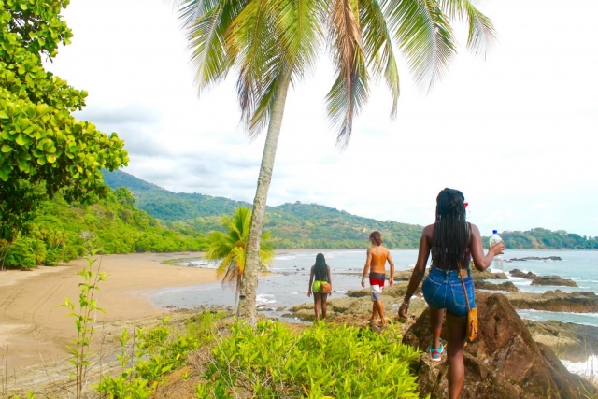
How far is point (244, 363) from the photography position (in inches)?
111

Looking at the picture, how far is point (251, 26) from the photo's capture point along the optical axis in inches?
286

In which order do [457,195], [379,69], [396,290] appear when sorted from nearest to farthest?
[457,195]
[379,69]
[396,290]

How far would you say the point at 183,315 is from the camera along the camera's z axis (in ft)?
53.4

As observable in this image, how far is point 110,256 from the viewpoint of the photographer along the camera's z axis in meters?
41.4

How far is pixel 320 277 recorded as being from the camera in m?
9.40

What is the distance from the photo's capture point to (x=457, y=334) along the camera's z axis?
10.8 feet

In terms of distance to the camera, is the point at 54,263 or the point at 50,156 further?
the point at 54,263

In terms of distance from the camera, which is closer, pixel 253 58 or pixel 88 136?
pixel 88 136

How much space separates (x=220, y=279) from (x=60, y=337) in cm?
2156

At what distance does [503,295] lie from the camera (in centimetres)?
432

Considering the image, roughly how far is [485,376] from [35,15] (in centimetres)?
587

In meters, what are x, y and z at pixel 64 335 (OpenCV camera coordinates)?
(-7.00, 4.06, 12.35)

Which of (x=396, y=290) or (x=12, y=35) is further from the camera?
(x=396, y=290)

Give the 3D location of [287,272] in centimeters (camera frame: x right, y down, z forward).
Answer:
(-126, 787, 4475)

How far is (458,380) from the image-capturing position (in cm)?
322

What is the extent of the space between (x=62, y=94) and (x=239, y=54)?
12.1ft

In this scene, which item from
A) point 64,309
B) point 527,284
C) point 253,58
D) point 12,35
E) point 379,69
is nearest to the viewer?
point 12,35

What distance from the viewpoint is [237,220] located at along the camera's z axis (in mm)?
14703

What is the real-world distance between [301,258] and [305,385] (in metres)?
73.1

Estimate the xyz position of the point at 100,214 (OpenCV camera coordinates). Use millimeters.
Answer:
(-23726, 1786, 49531)

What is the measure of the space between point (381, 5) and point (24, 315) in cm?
1534

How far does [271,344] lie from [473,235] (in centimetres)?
183
